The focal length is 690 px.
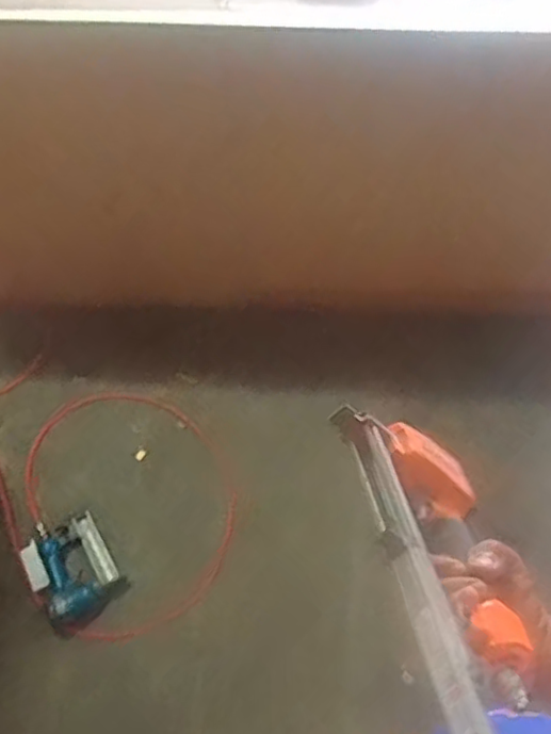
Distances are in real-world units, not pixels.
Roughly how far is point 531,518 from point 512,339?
43.9 centimetres

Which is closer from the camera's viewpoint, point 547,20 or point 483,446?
point 547,20

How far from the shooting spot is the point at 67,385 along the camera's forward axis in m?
1.93

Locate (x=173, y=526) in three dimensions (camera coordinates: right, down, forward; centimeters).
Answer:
(-23.4, 37.0, 156.7)

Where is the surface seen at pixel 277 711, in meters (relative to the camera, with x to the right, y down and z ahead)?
(0.005, 0.705, 1.361)

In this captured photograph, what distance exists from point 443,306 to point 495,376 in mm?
219

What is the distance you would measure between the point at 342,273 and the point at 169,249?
449 millimetres

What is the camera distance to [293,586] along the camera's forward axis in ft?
4.89

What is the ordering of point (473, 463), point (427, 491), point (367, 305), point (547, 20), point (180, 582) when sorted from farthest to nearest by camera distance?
point (367, 305) → point (473, 463) → point (180, 582) → point (547, 20) → point (427, 491)

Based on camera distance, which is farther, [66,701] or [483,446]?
[483,446]

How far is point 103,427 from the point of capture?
1717 millimetres

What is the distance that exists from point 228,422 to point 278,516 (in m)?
0.27

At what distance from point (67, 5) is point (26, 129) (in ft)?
0.95

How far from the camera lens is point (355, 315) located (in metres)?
1.81

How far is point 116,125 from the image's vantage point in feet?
5.13

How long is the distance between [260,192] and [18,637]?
3.717ft

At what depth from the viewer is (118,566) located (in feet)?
4.87

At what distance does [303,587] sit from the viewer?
1.49 metres

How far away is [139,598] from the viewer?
1.45 meters

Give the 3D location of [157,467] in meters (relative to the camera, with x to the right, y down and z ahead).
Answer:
(-0.283, 0.245, 1.655)

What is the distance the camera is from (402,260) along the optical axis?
5.637 ft

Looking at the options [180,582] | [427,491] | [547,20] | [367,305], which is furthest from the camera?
[367,305]

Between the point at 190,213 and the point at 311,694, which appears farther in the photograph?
the point at 190,213
